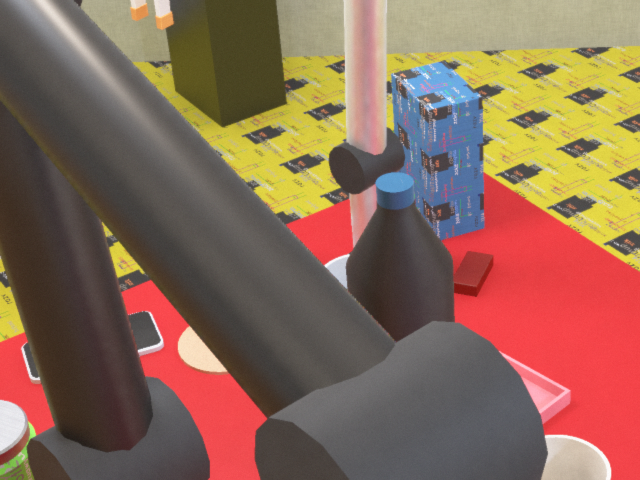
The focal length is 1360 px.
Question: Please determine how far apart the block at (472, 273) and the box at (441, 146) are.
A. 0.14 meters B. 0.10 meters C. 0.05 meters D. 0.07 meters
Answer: A. 0.14 meters

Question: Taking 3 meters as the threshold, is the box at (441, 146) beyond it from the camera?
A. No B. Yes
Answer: A. No

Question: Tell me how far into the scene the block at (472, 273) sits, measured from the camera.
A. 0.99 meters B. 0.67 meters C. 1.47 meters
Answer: C. 1.47 meters

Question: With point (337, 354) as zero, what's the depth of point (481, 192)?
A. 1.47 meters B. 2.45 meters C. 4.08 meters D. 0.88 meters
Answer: D. 0.88 meters

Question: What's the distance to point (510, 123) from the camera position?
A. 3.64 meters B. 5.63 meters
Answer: A. 3.64 meters

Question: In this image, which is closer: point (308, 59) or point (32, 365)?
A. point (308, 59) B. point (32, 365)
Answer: B. point (32, 365)

